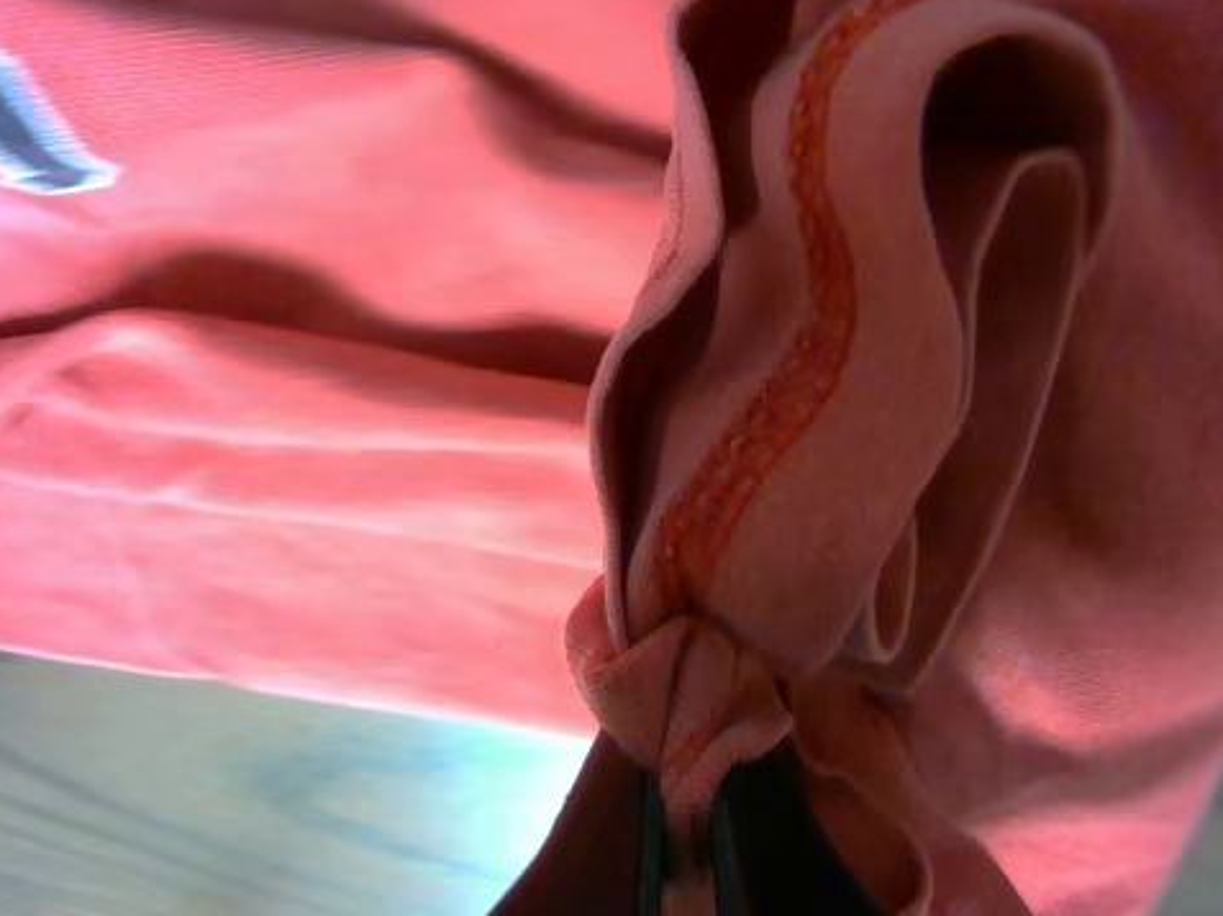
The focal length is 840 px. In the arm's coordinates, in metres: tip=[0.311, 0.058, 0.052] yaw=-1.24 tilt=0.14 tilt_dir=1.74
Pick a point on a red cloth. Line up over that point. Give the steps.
Red cloth: pixel (311, 339)
Where the gripper would land: (730, 510)
Error right in the image: about -0.074 m
Error up in the image: about 0.030 m
Image right, in the arm's axes = (cos(yaw), sin(yaw)) = (cos(-1.24), sin(-1.24)) = (0.325, -0.946)
Image up, in the arm's axes = (-sin(yaw), cos(yaw)) = (0.946, 0.325)
Move = error right * image right + error up * image up = -0.074 * (0.325, -0.946) + 0.030 * (0.946, 0.325) = (0.004, 0.080) m
New position = tip + move = (0.311, 0.058) + (0.004, 0.080) = (0.315, 0.138) m
Length of the move = sqrt(0.004^2 + 0.080^2) = 0.080 m
Already lined up (within 0.02 m)? 0.080 >= 0.02, so no
